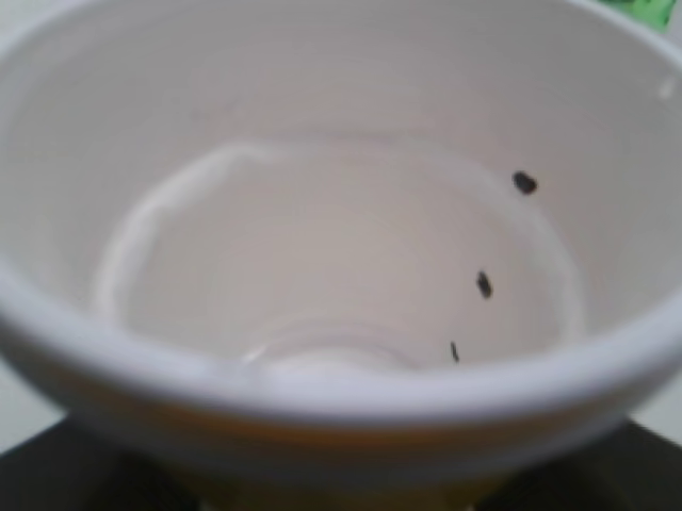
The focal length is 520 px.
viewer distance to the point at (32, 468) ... 0.06 m.
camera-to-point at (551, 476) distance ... 0.07 m.
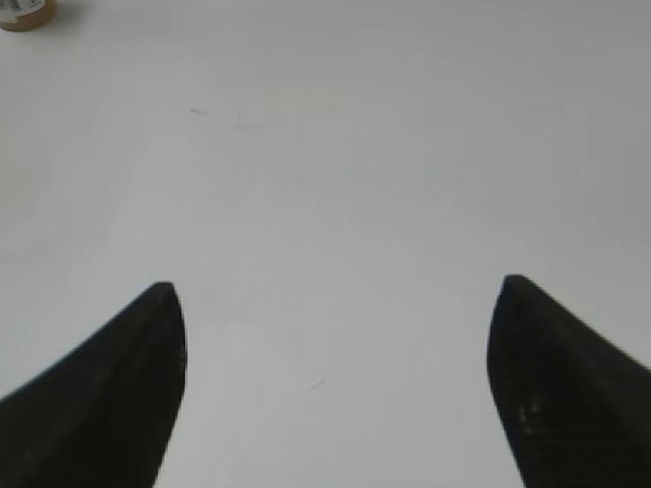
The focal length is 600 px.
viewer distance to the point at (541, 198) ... 0.39 m.
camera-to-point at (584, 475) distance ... 0.09 m.
